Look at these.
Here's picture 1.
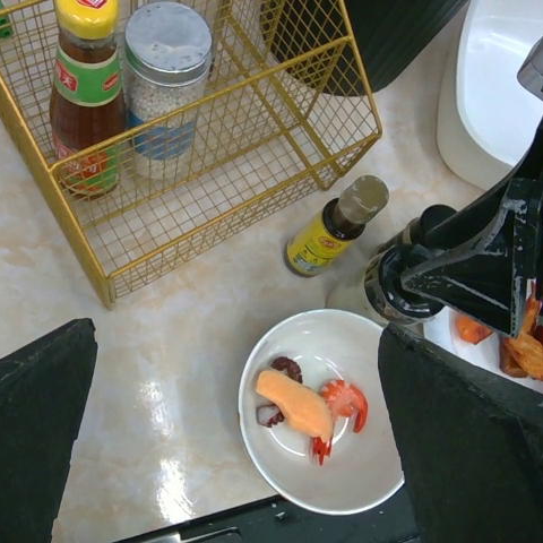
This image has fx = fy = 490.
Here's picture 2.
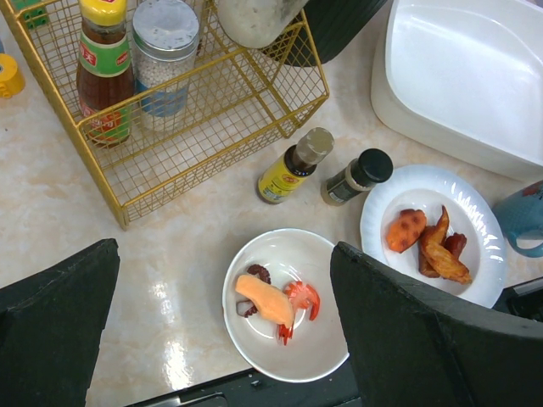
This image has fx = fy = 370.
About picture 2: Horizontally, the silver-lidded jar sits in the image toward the left.
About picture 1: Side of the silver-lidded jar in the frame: left.
